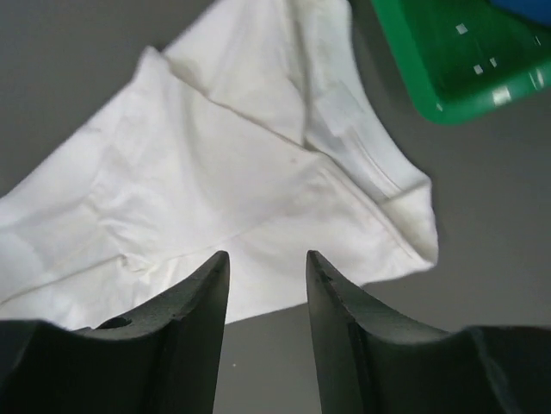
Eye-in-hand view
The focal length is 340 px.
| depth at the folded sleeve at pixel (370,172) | 0.251 m |
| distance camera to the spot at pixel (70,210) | 0.381 m |
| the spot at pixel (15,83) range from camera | 0.363 m |
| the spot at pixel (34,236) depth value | 0.419 m |
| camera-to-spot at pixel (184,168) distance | 0.306 m |
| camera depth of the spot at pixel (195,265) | 0.330 m |
